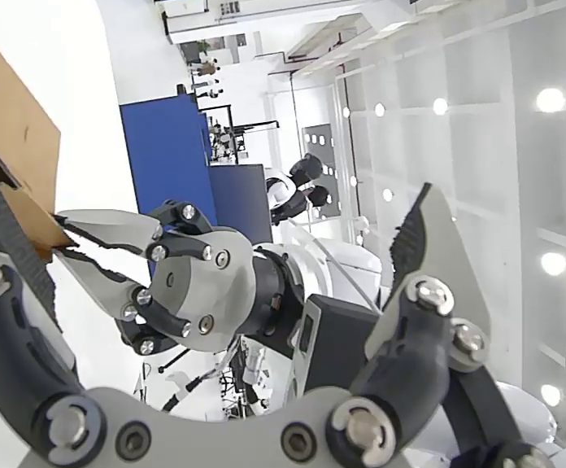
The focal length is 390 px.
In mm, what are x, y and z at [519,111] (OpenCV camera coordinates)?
(2996, -1561, 5186)

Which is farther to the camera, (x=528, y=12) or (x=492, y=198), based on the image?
(x=492, y=198)

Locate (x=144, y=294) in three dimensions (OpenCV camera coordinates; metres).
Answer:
(-0.072, 0.032, 0.201)

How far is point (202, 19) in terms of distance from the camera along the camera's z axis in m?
6.11

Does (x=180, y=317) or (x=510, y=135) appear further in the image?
(x=510, y=135)

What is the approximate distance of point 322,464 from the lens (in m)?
0.06

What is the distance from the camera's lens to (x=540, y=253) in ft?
19.03

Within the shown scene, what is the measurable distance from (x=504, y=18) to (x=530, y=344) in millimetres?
4327

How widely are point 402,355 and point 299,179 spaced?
8.716 ft

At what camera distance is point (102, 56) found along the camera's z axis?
1.882 feet

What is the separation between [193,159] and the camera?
3.626 feet

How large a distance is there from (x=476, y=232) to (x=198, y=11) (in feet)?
18.59

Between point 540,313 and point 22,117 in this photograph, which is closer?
point 22,117

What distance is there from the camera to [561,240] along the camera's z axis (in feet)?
18.22

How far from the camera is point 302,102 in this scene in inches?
289.03

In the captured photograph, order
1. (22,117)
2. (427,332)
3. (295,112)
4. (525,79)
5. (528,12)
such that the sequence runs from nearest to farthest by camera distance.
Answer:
(427,332), (22,117), (528,12), (525,79), (295,112)

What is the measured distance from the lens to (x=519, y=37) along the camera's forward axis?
496.3 centimetres

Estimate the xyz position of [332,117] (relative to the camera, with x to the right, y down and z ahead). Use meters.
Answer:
(0.965, -2.237, 7.535)

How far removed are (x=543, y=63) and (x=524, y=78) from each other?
261 mm

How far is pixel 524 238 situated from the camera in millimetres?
5664

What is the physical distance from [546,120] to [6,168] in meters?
6.31

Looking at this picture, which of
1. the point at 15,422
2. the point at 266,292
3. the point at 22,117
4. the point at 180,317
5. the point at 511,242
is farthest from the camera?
the point at 511,242

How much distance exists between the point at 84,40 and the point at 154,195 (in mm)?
641
